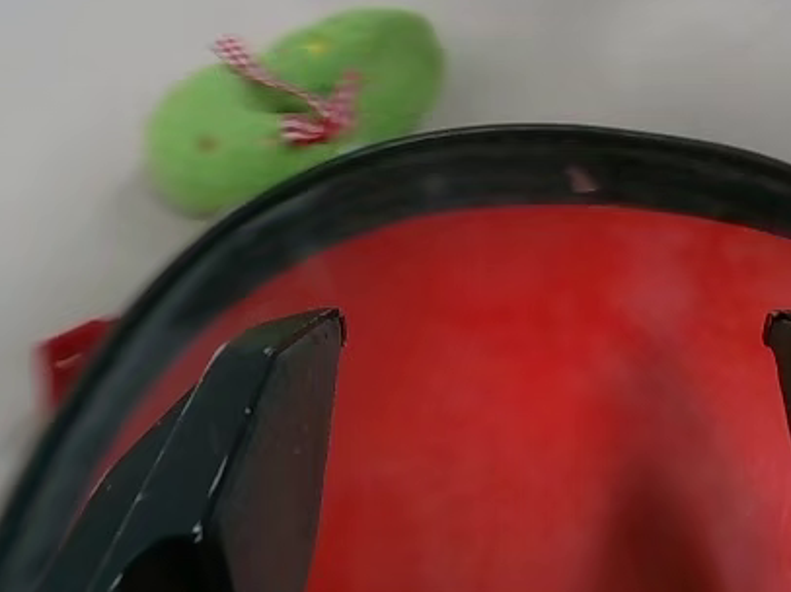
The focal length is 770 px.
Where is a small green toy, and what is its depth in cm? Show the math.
Pixel: (232, 131)
Edges: (146, 157), (435, 35)
Size in pixels = sqrt((435 - 146)^2 + (157 - 35)^2) = 314 px
Real size ≈ 8.3 cm
Distance from the camera = focal length * real size / size in pixels = 770 * 8.3 / 314 = 20.4 cm
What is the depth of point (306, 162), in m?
0.188
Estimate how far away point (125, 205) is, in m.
0.200
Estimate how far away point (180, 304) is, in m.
0.146
